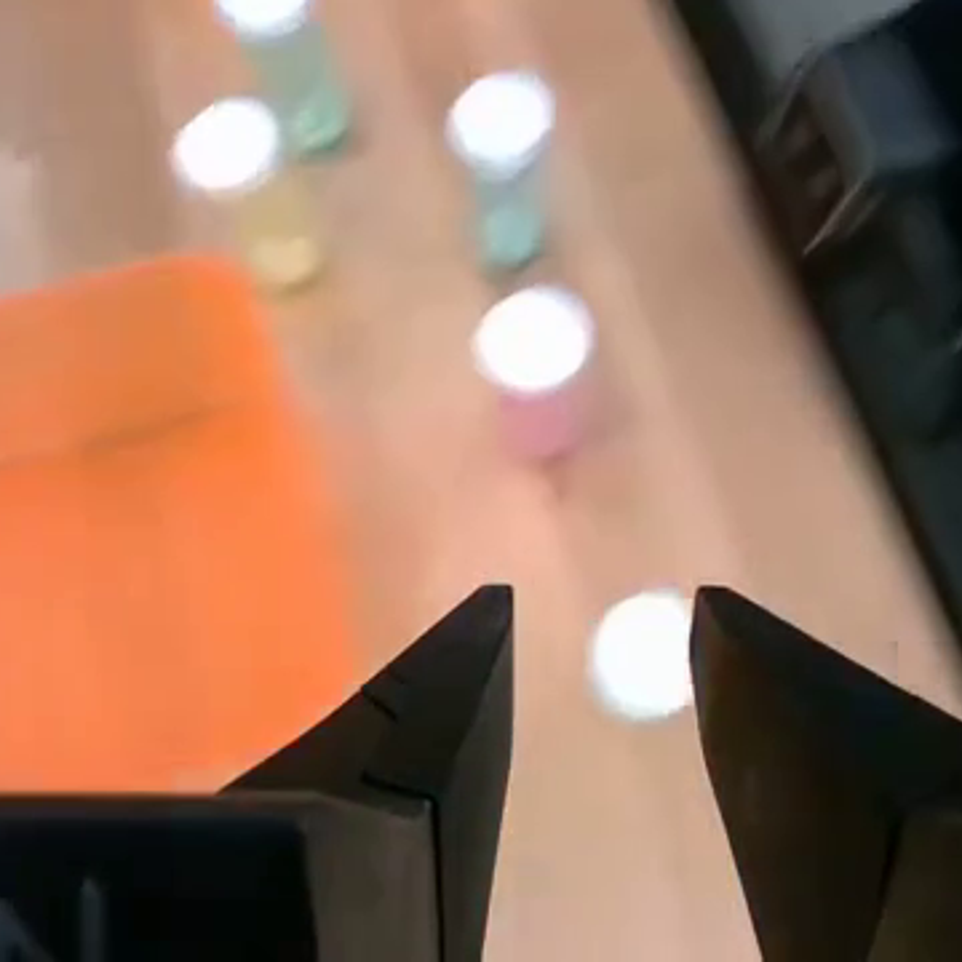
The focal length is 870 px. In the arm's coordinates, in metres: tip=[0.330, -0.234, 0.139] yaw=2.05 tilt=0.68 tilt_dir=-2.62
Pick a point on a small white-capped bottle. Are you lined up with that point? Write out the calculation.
Small white-capped bottle: at (225, 156)
Spot straight below the gripper: (576, 720)
Offset right in the image ≈ -0.093 m
Offset up in the image ≈ 0.143 m
Image right, in the arm's axes = (cos(yaw), sin(yaw)) = (cos(2.05), sin(2.05)) = (-0.461, 0.887)
Image up, in the arm's axes = (-sin(yaw), cos(yaw)) = (-0.887, -0.461)
Move = offset right × image right + offset up × image up = -0.093 × (-0.461, 0.887) + 0.143 × (-0.887, -0.461) = (-0.084, -0.148) m
New position = tip + move = (0.330, -0.234) + (-0.084, -0.148) = (0.246, -0.382) m
Length of the move = √((-0.084)² + (-0.148)²) = 0.170 m
Lined up (within 0.02 m)? 0.170 ≥ 0.02, so no
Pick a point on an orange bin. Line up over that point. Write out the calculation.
Orange bin: at (6, 591)
Spot straight below the gripper: (576, 720)
Offset right in the image ≈ -0.174 m
Offset up in the image ≈ 0.038 m
Image right, in the arm's axes = (cos(yaw), sin(yaw)) = (cos(2.05), sin(2.05)) = (-0.461, 0.887)
Image up, in the arm's axes = (-sin(yaw), cos(yaw)) = (-0.887, -0.461)
Move = offset right × image right + offset up × image up = -0.174 × (-0.461, 0.887) + 0.038 × (-0.887, -0.461) = (0.047, -0.172) m
New position = tip + move = (0.330, -0.234) + (0.047, -0.172) = (0.377, -0.406) m
Length of the move = √(0.047² + (-0.172)²) = 0.178 m
Lined up already (within 0.02 m)? 0.178 ≥ 0.02, so no
